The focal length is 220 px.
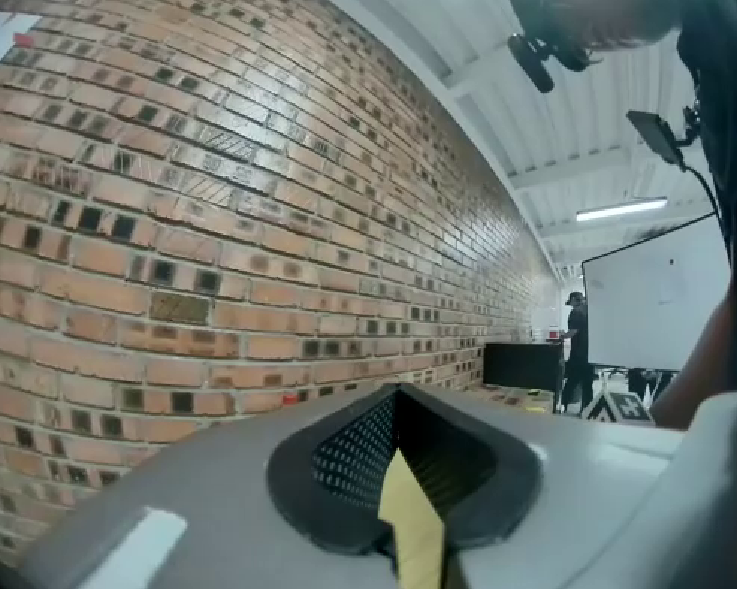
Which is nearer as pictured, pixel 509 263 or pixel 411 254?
pixel 411 254

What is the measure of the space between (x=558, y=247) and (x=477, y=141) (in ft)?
10.787

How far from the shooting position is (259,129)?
17.08 inches

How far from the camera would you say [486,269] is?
3.989ft

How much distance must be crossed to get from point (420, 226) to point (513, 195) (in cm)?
184.6

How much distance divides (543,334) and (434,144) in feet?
5.075

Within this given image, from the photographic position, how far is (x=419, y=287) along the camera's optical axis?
0.786 m

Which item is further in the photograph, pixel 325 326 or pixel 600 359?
pixel 600 359

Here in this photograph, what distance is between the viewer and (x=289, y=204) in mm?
493

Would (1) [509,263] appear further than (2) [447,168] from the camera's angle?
Yes

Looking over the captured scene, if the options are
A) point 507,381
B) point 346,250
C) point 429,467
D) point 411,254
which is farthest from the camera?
point 507,381

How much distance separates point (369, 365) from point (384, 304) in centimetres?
18.4

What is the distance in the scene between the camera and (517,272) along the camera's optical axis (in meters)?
1.732

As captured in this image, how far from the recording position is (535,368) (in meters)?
0.882

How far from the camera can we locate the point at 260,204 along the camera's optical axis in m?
0.451

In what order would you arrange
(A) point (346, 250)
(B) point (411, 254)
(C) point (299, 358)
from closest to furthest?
(C) point (299, 358) → (A) point (346, 250) → (B) point (411, 254)

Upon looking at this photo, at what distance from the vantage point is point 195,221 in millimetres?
370

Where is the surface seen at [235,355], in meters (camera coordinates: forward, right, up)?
(0.417, -0.262, -0.120)

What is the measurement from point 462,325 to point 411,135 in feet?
2.878

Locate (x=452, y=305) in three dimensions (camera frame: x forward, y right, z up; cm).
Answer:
(92.9, 35.8, -5.2)

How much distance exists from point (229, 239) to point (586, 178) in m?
3.498

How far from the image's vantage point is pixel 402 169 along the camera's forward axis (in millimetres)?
754

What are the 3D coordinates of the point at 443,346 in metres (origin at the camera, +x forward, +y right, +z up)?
(0.870, 0.297, -0.212)
